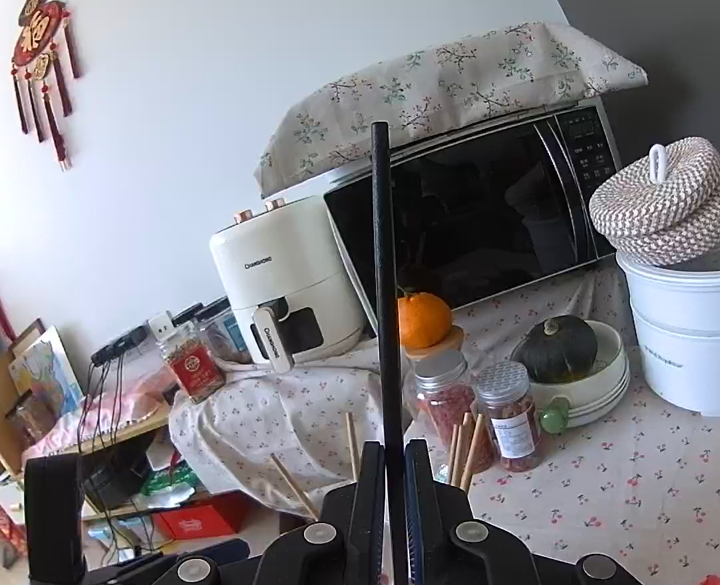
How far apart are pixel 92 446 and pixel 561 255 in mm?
1149

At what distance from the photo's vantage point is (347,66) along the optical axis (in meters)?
0.85

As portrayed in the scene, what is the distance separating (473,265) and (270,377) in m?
0.42

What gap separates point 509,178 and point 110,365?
1088 mm

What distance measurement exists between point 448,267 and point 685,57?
539 millimetres

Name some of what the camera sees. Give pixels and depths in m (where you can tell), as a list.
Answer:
- squash (557, 347): 0.441 m
- black chopstick (384, 307)

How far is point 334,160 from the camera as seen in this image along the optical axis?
54.0 cm

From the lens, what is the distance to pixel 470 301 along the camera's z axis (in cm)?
62.1

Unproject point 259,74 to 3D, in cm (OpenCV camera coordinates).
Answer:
(-24.7, -53.1, 87.1)

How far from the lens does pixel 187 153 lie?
936 mm

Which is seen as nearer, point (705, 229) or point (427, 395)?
point (705, 229)

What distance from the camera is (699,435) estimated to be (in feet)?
1.02

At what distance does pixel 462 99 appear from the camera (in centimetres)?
52.2

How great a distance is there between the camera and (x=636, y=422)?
1.261 feet

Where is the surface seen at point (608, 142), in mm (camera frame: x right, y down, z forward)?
(370, -245, 517)

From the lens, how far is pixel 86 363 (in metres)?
1.11

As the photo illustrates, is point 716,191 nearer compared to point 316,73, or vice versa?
point 716,191

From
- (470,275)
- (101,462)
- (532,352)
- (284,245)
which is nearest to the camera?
(532,352)
